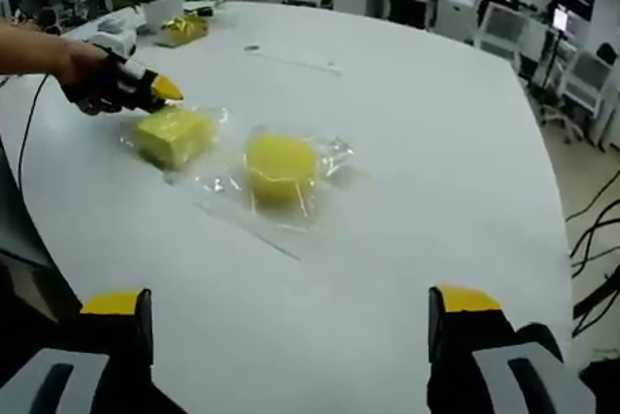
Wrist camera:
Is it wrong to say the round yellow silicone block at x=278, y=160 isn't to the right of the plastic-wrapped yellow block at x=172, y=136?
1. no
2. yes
2
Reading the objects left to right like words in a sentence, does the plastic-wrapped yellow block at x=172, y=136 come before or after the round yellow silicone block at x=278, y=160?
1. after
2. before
2
